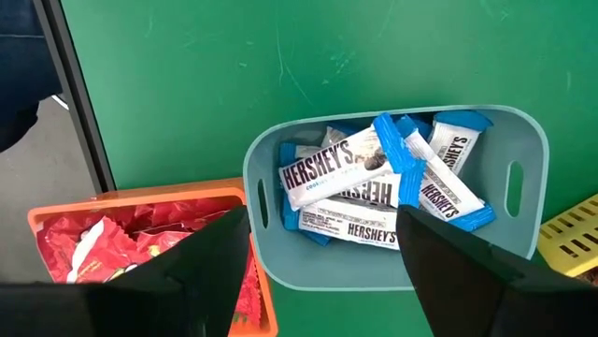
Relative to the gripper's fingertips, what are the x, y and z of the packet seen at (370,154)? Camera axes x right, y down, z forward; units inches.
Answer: 1.2, -1.1, 2.7
